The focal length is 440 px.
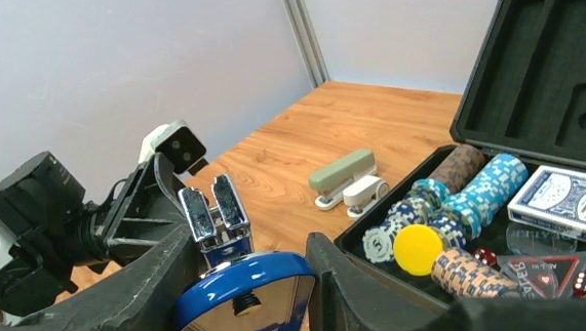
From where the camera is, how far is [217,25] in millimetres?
864

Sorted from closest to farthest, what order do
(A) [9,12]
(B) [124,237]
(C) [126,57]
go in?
(B) [124,237], (A) [9,12], (C) [126,57]

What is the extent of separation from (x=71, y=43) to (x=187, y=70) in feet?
0.690

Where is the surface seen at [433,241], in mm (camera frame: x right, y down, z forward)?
(132, 72, 421)

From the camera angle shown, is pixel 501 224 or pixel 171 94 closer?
pixel 501 224

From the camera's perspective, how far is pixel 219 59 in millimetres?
883

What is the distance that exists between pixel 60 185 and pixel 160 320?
0.342m

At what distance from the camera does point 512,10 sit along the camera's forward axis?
0.550 meters

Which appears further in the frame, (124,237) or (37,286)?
(37,286)

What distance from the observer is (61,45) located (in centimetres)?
71.1

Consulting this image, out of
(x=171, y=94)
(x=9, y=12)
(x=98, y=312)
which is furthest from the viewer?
(x=171, y=94)

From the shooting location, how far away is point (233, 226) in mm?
115

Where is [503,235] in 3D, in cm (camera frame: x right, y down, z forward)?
(20.3, 6.8, 43.4)

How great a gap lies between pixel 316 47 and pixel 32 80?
1.864ft

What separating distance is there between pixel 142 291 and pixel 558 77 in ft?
1.737

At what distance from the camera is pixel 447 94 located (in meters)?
0.753

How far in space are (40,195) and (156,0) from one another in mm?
523

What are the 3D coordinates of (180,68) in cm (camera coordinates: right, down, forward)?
(-21.7, -18.6, 83.9)

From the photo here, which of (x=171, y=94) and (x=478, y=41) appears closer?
(x=478, y=41)

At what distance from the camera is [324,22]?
0.922 m

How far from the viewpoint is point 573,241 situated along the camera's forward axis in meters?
0.395

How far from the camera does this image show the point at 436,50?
29.37 inches

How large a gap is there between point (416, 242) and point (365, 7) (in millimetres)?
525
